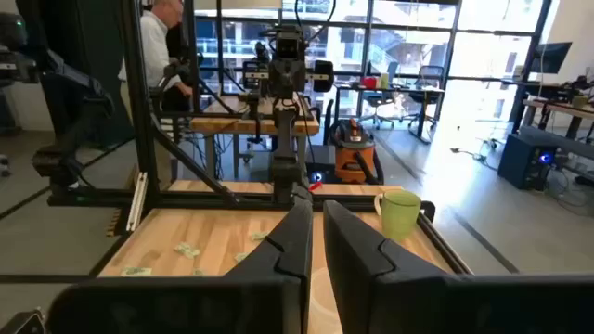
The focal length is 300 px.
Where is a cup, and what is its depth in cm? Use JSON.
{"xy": [396, 203], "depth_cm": 69.0}
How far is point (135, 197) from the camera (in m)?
0.764
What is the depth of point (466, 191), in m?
2.965
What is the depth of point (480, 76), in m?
4.342
